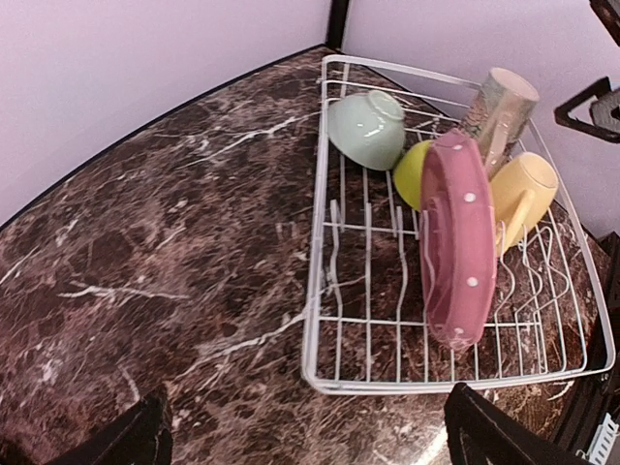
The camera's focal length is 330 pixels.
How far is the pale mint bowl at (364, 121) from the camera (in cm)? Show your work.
Actual size ~ 9.4 cm
Edge pixels: (327, 130), (404, 130)
Size in the image = 404 - 327 = 77 px
Depth = focal length * actual size / size in the image = 330 * 9.4 / 77 = 40.3 cm
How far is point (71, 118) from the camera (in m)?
0.379
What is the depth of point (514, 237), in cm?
32.1
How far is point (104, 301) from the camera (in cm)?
32.2
